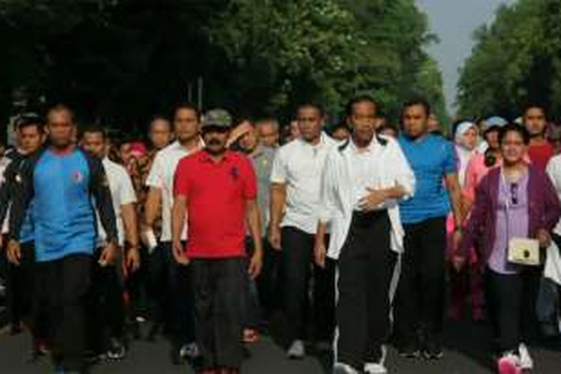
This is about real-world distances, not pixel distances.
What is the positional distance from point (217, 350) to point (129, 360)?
2387 millimetres

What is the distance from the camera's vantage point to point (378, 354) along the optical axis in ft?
54.9

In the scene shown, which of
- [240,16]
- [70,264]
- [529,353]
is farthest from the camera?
[240,16]

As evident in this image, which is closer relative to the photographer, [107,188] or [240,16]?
[107,188]

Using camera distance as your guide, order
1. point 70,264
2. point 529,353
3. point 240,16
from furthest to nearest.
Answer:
1. point 240,16
2. point 529,353
3. point 70,264

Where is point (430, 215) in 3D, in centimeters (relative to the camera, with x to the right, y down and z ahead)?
(117, 22, 1826)

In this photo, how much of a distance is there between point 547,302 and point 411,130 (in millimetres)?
2718

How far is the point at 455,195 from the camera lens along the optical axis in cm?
1840

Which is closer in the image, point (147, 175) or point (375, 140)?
point (375, 140)

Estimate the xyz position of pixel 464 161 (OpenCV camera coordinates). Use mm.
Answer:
(1836, -258, 23410)

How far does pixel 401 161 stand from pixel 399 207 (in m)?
1.79

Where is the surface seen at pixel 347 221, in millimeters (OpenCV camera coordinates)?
(465, 236, 16266)

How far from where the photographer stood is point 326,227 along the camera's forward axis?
17086mm

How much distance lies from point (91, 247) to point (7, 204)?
2054mm

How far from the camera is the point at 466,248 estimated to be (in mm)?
17632

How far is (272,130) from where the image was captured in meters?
22.2

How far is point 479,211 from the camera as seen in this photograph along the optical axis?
17.2 meters

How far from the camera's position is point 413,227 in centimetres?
1826

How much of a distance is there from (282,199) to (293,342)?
1180 millimetres

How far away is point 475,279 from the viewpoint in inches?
887

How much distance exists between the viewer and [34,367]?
59.0ft

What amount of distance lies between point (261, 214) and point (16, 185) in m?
4.69

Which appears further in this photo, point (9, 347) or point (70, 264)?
point (9, 347)
